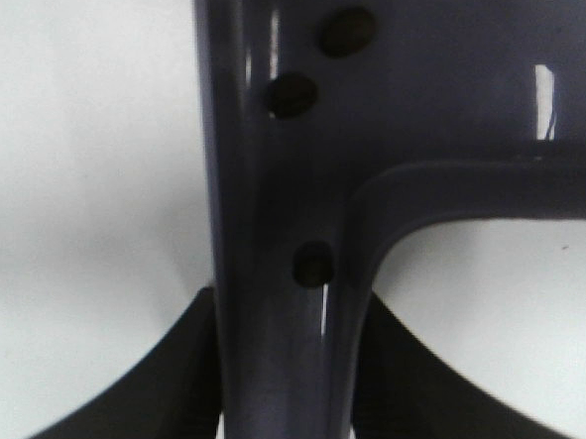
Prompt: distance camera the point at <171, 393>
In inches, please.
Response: Depth: 3.0 inches.

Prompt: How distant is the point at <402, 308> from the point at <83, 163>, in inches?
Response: I'd say 3.1 inches.

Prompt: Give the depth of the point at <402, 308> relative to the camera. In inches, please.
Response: I'd say 4.7 inches.

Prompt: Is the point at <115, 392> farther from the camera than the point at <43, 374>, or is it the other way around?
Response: The point at <43, 374>, I'd say.

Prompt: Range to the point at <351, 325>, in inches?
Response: Approximately 4.3 inches.

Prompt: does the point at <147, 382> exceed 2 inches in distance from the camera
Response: Yep.

